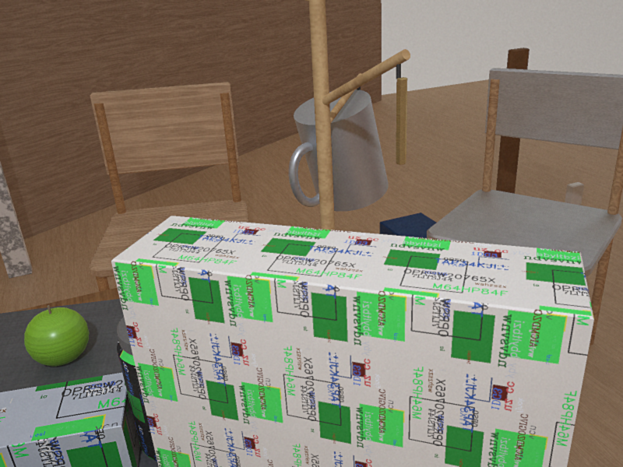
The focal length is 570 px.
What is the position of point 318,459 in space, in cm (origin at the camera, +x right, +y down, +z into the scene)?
(0.4, 11.2, 28.1)

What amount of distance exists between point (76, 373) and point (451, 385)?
0.54m

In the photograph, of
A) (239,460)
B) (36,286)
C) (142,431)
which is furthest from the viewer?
(36,286)

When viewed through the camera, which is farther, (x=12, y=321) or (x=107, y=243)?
(x=107, y=243)

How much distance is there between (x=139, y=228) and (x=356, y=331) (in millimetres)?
1605

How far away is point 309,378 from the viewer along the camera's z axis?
0.26 m

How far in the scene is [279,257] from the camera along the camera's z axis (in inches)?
10.30

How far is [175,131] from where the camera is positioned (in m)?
1.79

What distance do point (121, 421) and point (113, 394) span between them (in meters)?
0.04

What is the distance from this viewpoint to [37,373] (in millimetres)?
654

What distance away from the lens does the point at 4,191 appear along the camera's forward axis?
2.34 meters

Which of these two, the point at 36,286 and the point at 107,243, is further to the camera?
the point at 36,286

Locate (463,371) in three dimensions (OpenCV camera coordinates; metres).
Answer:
(0.062, 0.057, 0.232)

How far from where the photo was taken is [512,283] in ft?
0.75

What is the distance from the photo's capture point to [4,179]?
2334 mm

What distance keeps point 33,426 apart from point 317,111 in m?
0.37

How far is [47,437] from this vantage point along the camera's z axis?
1.532 feet
